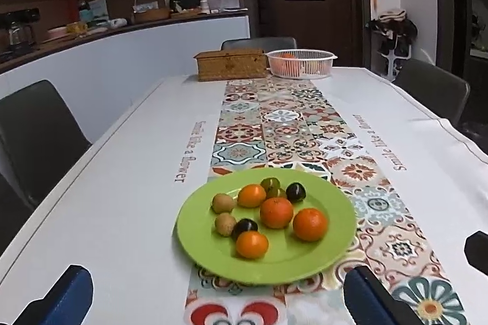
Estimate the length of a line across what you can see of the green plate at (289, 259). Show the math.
Real size ≈ 21.3 cm
Edge pixels: (176, 226), (356, 226)
Size in pixels = 356 - 176 = 180 px
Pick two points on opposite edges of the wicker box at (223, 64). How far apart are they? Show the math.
Real size ≈ 25.3 cm
Edge pixels: (197, 66), (267, 62)
Size in pixels = sqrt((267 - 197)^2 + (66 - 62)^2) = 70 px
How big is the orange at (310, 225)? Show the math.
Real size ≈ 3.7 cm
Edge pixels: (310, 208), (310, 241)
Size in pixels = 241 - 208 = 33 px
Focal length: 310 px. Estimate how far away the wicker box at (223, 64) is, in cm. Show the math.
Distance from the camera = focal length * real size / size in pixels = 310 * 25.3 / 70 = 112.0 cm
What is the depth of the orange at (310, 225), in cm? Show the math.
Distance from the camera = focal length * real size / size in pixels = 310 * 3.7 / 33 = 34.8 cm
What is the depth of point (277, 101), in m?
0.807
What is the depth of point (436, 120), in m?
0.617
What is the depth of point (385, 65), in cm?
195.0
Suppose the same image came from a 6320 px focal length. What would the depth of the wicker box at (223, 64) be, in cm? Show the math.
Distance from the camera = focal length * real size / size in pixels = 6320 * 25.3 / 70 = 2284.2 cm
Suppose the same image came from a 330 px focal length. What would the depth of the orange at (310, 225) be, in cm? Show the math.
Distance from the camera = focal length * real size / size in pixels = 330 * 3.7 / 33 = 37.0 cm
